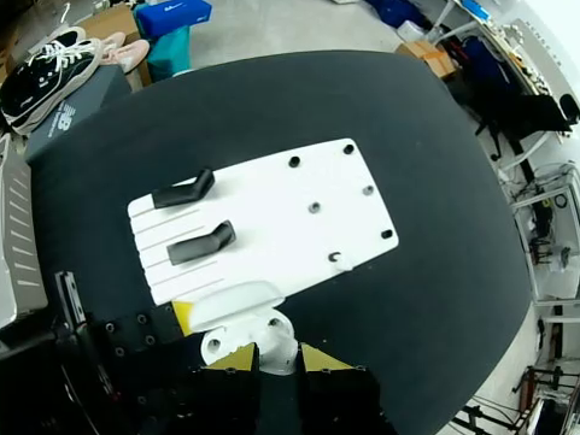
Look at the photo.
Taking pixel (151,323) as the closer one, how much farther is pixel (422,241)?
A: 22.2 cm
B: 10.4 cm

A

Work out how far pixel (211,78) is from the camera's viewpoint.
A: 32.5 cm
B: 48.6 cm

A

Please report the distance between the lens and pixel (89,122).
A: 148.6 cm
B: 47.3 cm
C: 26.7 cm
D: 83.9 cm

C

I need to know which is nearer the camera, pixel (324,363) or pixel (361,240).
A: pixel (324,363)
B: pixel (361,240)

A

What's the distance to pixel (236,327) from the camera position?
A: 12.0 cm
B: 3.0 cm
C: 6.0 cm
D: 1.5 cm

A

